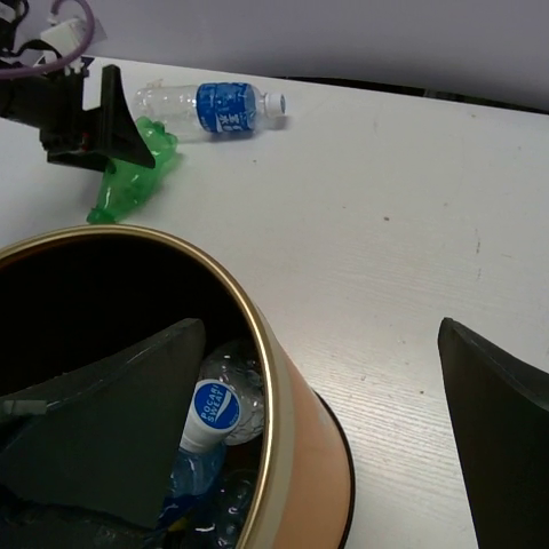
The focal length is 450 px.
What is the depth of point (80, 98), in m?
0.49
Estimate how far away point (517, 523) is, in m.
0.09
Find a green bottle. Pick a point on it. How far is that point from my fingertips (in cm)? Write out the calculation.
Where the fingertips would meet: pixel (319, 331), depth ≈ 14.9 cm
Green bottle: pixel (128, 185), depth ≈ 57.6 cm
Ahead = object depth − fingertip depth = 57.6 − 14.9 = 42.7 cm
Right of the fingertips ≈ -26.6 cm
Down from the fingertips ≈ -14.0 cm
Distance = √(ahead² + right² + down²) = √(42.7² + (-26.6)² + (-14.0)²) = 52.2 cm
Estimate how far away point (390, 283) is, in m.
0.50
